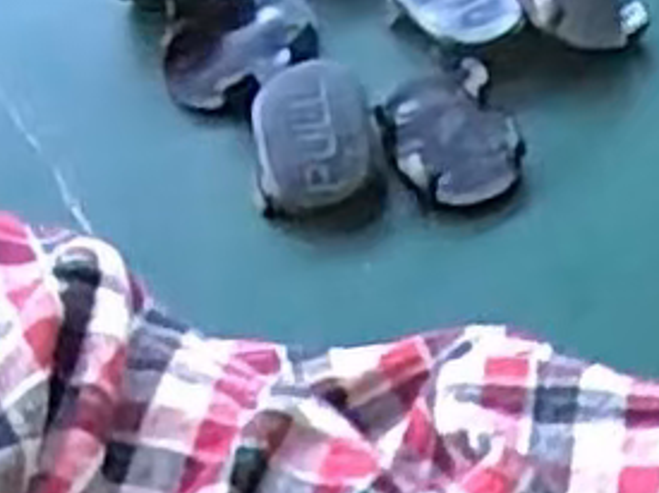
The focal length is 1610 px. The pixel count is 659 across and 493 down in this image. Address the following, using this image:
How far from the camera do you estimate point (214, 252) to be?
0.41 metres

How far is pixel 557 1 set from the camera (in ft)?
1.38

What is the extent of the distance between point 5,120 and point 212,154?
0.189 ft

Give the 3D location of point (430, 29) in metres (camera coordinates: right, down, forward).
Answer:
(0.027, -0.058, 0.430)

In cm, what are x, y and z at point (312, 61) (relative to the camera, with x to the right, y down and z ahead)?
(-0.4, -4.8, 42.0)

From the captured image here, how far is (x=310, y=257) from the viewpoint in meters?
0.40

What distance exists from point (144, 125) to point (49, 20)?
4.7cm

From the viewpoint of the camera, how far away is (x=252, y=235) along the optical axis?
1.333 feet

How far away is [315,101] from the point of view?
1.362ft

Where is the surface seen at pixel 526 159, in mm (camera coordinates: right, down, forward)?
(49, -22, 403)

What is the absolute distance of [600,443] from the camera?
305mm

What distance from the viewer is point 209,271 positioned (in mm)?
406

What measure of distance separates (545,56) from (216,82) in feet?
0.28

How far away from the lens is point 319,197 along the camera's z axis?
40.2cm

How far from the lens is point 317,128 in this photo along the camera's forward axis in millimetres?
411

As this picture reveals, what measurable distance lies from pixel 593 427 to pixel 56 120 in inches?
7.55
